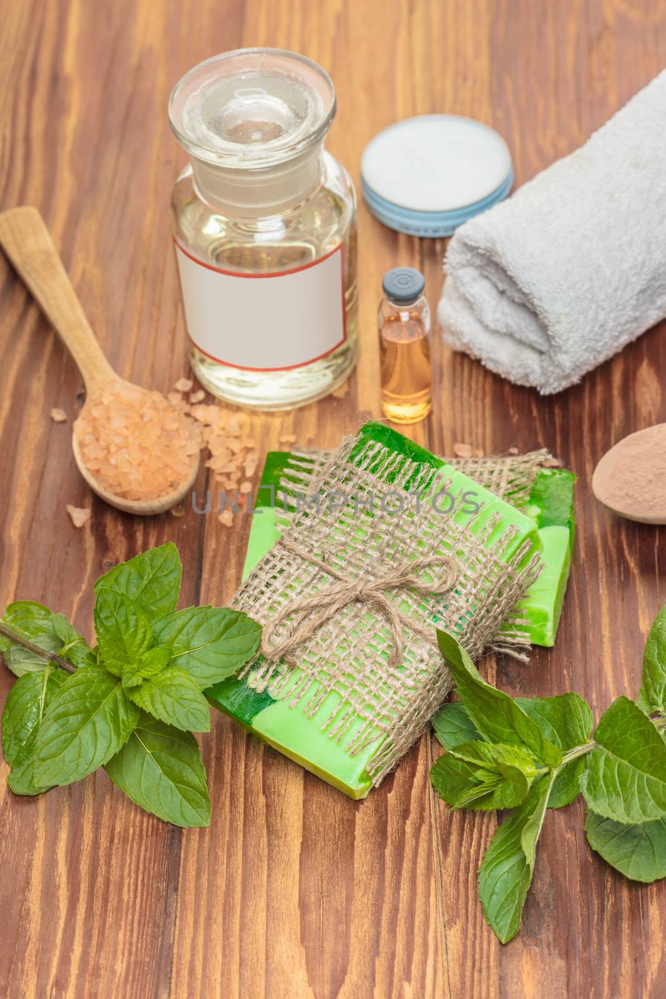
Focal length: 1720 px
20 centimetres — is the burlap wrap around soap at pixel (377, 599) closer than that to the camera? Return a boolean.
false
What distance is the green soap bar at pixel (291, 719) from the camera at? Tell me briefly.
The camera is 49.4 centimetres from the green soap bar at pixel (291, 719).
Range to the twine bow at pixel (361, 595)? Tell me briefly.
I'd say 50.4 centimetres.
Can you tell me whether the spot at (632, 857) or the small amber glass bottle at pixel (406, 347) is closer to the camera? Tell me briefly.
The spot at (632, 857) is in front.
Can you tell how far the blue jar lid at pixel (434, 173) is from the camera? Tell me briefly.
It's roughly 62.9 centimetres from the lens.
